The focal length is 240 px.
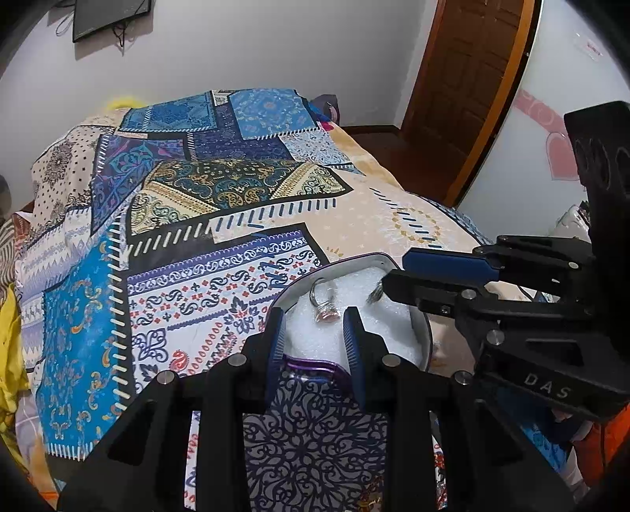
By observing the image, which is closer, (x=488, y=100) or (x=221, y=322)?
(x=221, y=322)

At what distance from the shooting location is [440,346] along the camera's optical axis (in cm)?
14.9

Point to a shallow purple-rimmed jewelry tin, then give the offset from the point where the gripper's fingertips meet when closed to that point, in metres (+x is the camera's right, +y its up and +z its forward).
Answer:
(425, 339), offset (0.065, -0.016, -0.004)

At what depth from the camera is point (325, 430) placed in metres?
0.118

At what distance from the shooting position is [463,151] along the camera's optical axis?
4.598 feet

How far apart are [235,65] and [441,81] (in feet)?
4.786

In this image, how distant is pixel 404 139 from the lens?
1892 millimetres

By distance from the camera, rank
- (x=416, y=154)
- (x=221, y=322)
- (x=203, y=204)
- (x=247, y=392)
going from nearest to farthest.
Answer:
1. (x=247, y=392)
2. (x=221, y=322)
3. (x=203, y=204)
4. (x=416, y=154)

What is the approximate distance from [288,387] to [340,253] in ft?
0.383

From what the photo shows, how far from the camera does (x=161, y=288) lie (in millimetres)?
162

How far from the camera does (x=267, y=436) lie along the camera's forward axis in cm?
11.1

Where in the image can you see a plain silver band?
(374, 294)

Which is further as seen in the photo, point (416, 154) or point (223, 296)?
point (416, 154)

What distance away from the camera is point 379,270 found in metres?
0.167

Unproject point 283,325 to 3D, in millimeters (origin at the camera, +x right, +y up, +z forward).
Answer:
(-15, -34, 112)

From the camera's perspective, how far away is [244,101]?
0.527 metres

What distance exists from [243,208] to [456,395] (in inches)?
8.42

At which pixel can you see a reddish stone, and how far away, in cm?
(328,317), 14.7 cm

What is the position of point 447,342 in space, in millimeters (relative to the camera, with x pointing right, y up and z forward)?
(97, -65, 151)

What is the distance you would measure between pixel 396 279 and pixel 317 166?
0.226 metres
